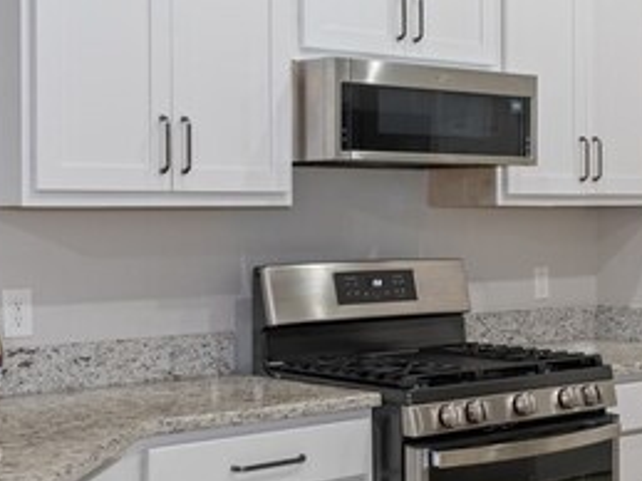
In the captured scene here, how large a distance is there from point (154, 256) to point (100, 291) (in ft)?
0.59

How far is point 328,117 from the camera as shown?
3.28m

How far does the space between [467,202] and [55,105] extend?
1.44 metres

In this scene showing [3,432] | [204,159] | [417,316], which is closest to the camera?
[3,432]

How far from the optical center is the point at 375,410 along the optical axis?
10.0 ft

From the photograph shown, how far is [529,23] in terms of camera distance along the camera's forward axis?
387 cm

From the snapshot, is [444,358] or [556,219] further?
[556,219]

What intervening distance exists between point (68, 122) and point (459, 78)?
1108 millimetres

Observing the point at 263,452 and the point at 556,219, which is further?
the point at 556,219

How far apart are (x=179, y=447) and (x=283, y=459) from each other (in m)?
0.26

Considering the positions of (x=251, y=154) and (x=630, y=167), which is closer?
(x=251, y=154)

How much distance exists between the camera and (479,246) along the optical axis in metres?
4.20

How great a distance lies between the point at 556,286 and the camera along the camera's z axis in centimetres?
441

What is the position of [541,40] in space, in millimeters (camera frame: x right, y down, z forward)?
(658, -595, 3900)

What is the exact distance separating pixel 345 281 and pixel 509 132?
63 cm

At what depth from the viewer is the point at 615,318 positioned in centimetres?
444

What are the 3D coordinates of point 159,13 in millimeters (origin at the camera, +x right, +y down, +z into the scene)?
(-379, -534, 3110)

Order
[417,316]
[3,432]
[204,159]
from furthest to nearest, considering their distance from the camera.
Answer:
[417,316] → [204,159] → [3,432]

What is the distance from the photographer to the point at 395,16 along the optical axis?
354cm

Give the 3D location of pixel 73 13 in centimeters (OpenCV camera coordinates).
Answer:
(-56, -51, 298)

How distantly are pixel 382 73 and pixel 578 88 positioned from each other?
3.01 feet

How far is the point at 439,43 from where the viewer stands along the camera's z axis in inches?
144

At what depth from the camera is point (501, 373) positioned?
3.23 metres
